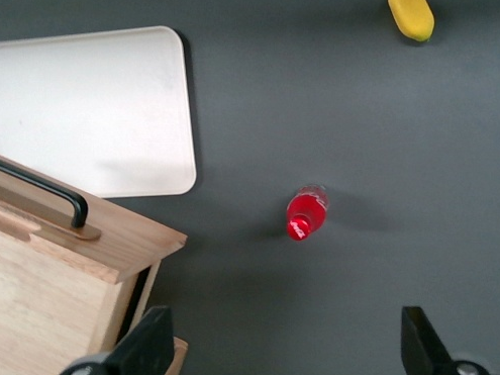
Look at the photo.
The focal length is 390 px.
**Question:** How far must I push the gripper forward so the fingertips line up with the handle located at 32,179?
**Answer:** 23.4 centimetres

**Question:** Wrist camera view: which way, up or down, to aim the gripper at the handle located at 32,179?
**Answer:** up

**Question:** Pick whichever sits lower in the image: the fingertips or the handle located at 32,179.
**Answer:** the fingertips

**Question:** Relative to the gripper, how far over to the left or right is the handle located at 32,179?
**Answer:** left by 26.6 centimetres

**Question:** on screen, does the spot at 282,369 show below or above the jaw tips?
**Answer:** below

